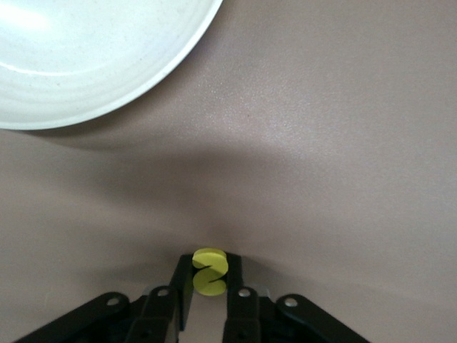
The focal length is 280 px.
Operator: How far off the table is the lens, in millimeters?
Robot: Roughly 153 millimetres.
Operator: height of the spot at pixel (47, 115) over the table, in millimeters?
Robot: Roughly 20 millimetres.
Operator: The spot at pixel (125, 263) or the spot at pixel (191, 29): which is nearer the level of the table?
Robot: The spot at pixel (125, 263).
